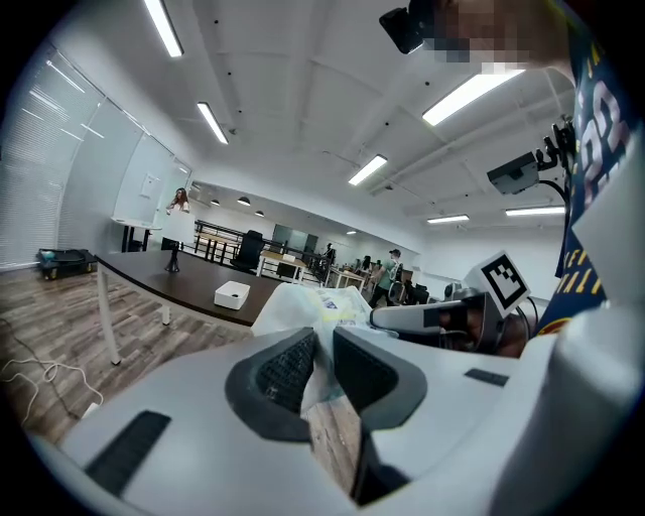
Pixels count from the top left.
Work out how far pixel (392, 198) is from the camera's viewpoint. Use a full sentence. The z-distance from the camera to pixel (392, 198) is 4.356 meters.
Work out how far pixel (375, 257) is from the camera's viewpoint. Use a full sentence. The z-distance from the camera to pixel (375, 257) is 5.824 meters.
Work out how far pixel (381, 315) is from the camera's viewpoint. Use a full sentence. The z-distance from the camera to pixel (381, 315) is 0.160 meters.
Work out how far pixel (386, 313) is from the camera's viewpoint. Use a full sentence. The z-distance from the camera to pixel (386, 313) is 0.158 meters.
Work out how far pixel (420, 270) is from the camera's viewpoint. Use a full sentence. The z-distance from the camera to pixel (420, 270) is 5.086 meters.
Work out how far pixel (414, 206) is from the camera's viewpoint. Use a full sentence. The z-distance from the camera to pixel (414, 206) is 4.268 meters.
